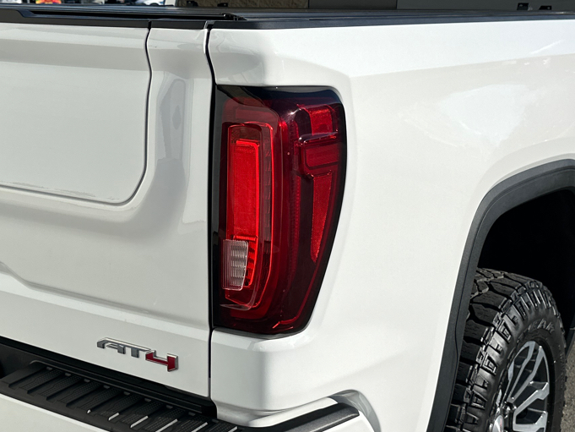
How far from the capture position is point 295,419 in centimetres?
203

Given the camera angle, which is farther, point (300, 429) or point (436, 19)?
point (436, 19)

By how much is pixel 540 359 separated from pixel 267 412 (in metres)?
1.26

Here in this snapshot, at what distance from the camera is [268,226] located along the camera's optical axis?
1.92m

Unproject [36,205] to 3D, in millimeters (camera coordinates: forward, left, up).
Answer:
(2172, 560, 25)

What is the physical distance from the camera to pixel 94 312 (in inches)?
84.0

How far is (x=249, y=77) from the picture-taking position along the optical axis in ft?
6.12

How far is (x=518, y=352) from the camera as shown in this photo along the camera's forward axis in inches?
107

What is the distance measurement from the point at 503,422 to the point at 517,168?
76 cm

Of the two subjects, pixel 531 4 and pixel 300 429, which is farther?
pixel 531 4

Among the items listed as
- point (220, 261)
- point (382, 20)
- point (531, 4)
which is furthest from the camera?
point (531, 4)

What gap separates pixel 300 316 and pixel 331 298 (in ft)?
0.27

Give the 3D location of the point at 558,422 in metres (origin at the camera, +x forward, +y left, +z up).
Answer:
(3.16, -0.84, -0.64)

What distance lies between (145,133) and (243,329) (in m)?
0.44

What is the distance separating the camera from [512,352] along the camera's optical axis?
265 cm

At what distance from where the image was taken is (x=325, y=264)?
1.99m

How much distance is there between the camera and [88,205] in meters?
2.08

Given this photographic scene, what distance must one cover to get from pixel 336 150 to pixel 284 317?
13.6 inches

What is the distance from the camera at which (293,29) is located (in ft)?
6.29

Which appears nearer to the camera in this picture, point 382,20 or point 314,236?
point 314,236

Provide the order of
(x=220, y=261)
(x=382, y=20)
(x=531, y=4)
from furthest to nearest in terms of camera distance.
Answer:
(x=531, y=4) > (x=382, y=20) > (x=220, y=261)

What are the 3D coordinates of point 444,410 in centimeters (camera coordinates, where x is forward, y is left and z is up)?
(248, -39, -48)

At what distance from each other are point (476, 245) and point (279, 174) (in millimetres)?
741
